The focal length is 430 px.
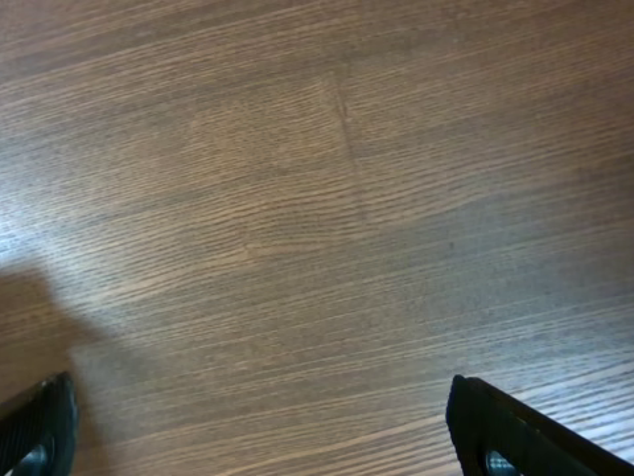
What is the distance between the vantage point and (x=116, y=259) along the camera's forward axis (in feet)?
0.834

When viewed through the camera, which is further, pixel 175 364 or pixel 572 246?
pixel 572 246

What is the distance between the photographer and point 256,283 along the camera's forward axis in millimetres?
262

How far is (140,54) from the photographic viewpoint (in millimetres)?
256

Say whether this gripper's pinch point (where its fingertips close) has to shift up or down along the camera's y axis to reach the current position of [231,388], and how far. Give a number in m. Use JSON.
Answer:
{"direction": "down", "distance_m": 0.058}

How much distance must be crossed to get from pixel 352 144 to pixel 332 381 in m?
0.146

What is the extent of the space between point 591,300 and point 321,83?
8.39 inches

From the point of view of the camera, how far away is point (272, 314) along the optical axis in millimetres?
263

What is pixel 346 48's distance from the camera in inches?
10.53

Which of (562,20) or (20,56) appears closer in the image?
(20,56)

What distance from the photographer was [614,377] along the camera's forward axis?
0.282 m

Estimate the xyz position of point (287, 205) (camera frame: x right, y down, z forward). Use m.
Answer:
(-0.019, -0.020, 0.264)

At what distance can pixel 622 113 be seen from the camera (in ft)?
0.927

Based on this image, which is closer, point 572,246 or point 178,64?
point 178,64

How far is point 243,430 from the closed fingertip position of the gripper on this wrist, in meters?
0.190

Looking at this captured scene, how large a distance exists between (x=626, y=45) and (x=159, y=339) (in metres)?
0.341

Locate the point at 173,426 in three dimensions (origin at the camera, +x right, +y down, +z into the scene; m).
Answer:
(-0.089, 0.117, 0.257)

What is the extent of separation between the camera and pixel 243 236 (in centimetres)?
26.1

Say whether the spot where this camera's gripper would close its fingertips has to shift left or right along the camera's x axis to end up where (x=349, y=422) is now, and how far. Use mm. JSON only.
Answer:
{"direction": "right", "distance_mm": 29}

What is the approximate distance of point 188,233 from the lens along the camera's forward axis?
258 mm

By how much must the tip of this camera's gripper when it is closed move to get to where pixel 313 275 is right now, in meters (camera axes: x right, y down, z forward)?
(0.007, -0.011, 0.171)

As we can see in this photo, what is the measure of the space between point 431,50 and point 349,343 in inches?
7.38

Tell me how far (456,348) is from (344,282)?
0.080m

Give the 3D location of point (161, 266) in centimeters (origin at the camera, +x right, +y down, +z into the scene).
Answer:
(-9.6, 1.8, 25.7)
